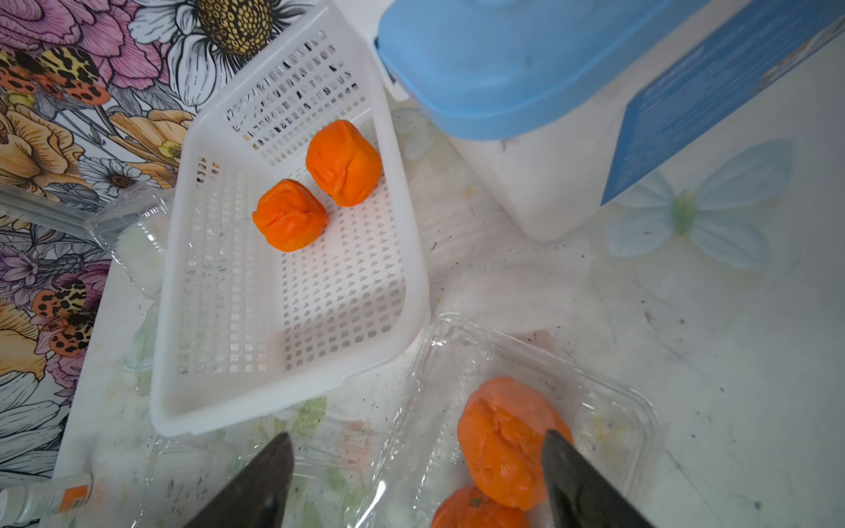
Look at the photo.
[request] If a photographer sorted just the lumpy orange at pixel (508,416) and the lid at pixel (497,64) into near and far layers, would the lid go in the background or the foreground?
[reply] the foreground
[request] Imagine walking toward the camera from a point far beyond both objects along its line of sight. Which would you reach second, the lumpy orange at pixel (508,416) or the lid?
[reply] the lid
